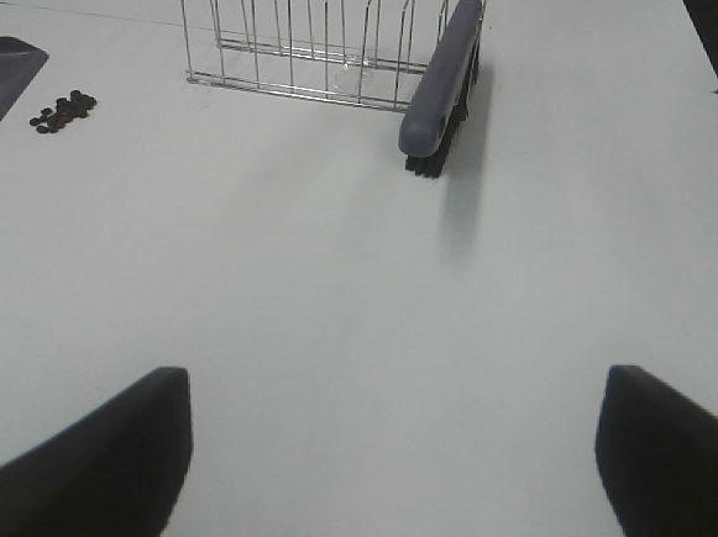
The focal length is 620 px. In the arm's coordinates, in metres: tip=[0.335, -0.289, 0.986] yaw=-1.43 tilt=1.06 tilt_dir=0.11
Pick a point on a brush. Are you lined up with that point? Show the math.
Brush: pixel (441, 78)
Going straight down, the gripper lands: below the picture
Gap right in the picture ≈ 0.049 m
Gap up in the picture ≈ 0.338 m
Picture right, in the arm's axes = (cos(yaw), sin(yaw)) = (cos(-1.43), sin(-1.43)) = (0.140, -0.990)
Picture up, in the arm's axes = (-sin(yaw), cos(yaw)) = (0.990, 0.140)
Move = gap right × picture right + gap up × picture up = 0.049 × (0.140, -0.990) + 0.338 × (0.990, 0.140) = (0.341, -0.001) m
Target = tip + move = (0.335, -0.289) + (0.341, -0.001) = (0.676, -0.290) m
Distance to move = √(0.341² + (-0.001)²) = 0.341 m
Lined up (within 0.02 m)? 0.341 ≥ 0.02, so no
